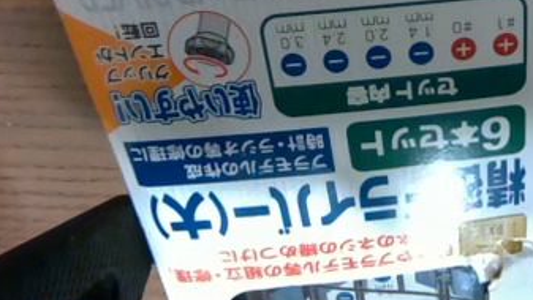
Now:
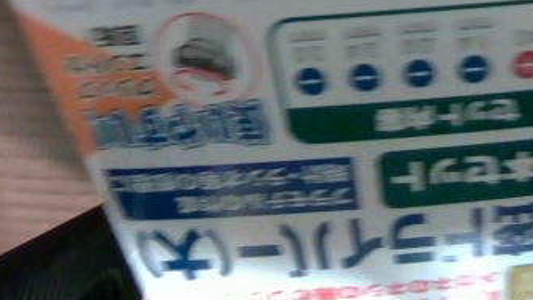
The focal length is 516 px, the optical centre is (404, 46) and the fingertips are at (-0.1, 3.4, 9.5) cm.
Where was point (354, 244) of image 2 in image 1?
[331, 203]
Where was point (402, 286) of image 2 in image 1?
[372, 241]
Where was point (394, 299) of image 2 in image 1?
[365, 253]
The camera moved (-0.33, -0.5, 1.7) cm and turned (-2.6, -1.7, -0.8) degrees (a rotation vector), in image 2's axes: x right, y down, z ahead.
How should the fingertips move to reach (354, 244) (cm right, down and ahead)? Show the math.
Same point in image 1: (331, 203)
Lens distortion: small
Corrected for the turn = (331, 203) rotated by (2.6, 1.7, 0.8) degrees = (345, 176)
Disparity in y = 176 - 244 = -68 px
Pixels from centre = 176 - 46 = 130 px
Depth = (focal length * move down - pixels from centre * move ahead) / disparity = (516 * (-0.5) - 130 * 1.7) / (-68) = (-258 - 221) / (-68) = -479 / (-68) = 7.0 cm
Right of the camera = (x - centre x) * depth / focal length = (354 - 404) * 7.0 / 516 = -0.7 cm
Down from the camera = (y - centre y) * depth / focal length = (244 - 46) * 7.0 / 516 = 2.7 cm
From the fingertips = (right, down, depth) - fingertips = (-0.7, 2.7, 7.0) - (-0.1, 3.4, 9.5) = (-0.6, -0.7, -2.5) cm
If I closed now, would that point be between the fingertips? maybe
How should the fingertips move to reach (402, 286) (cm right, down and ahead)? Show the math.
Same point in image 1: (372, 241)
Lens distortion: small
Corrected for the turn = (372, 241) rotated by (2.6, 1.7, 0.8) degrees = (385, 214)
Disparity in y = 214 - 286 = -72 px
Pixels from centre = 214 - 46 = 168 px
Depth = (focal length * move down - pixels from centre * move ahead) / disparity = (516 * (-0.5) - 168 * 1.7) / (-72) = (-258 - 285.6) / (-72) = -543.6 / (-72) = 7.6 cm
Right of the camera = (x - centre x) * depth / focal length = (402 - 404) * 7.6 / 516 = 0.0 cm
Down from the camera = (y - centre y) * depth / focal length = (286 - 46) * 7.6 / 516 = 3.5 cm
From the fingertips = (right, down, depth) - fingertips = (0.0, 3.5, 7.6) - (-0.1, 3.4, 9.5) = (0.1, 0.1, -1.9) cm
If I closed now, would that point be between the fingertips? yes
